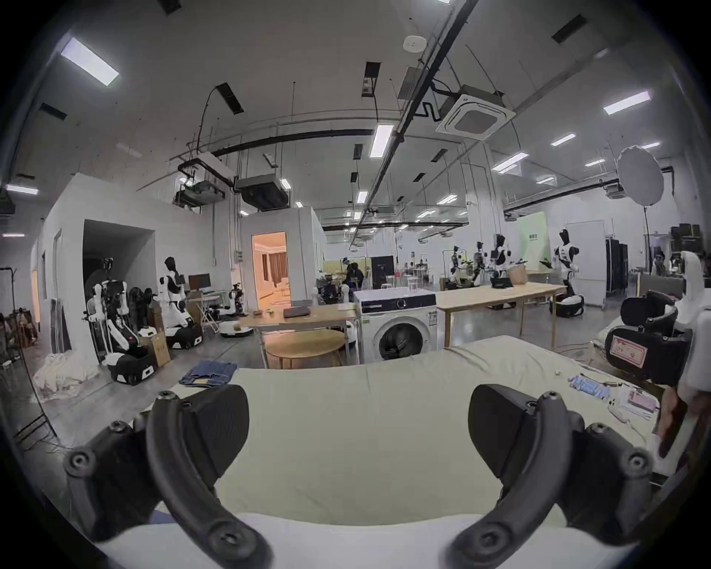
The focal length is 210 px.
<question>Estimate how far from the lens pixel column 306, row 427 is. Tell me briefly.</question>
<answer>Roughly 591 millimetres.</answer>
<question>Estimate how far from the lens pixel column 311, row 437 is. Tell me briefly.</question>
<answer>Roughly 546 millimetres.</answer>
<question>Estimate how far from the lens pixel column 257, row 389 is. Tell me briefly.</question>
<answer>Roughly 808 millimetres.</answer>
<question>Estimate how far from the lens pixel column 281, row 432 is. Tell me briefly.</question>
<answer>Roughly 553 millimetres.</answer>
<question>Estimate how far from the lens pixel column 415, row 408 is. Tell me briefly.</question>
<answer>Roughly 669 millimetres.</answer>
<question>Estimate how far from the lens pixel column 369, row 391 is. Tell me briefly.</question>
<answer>Roughly 804 millimetres.</answer>
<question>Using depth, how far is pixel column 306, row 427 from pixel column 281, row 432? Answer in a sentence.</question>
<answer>That's roughly 87 millimetres.</answer>
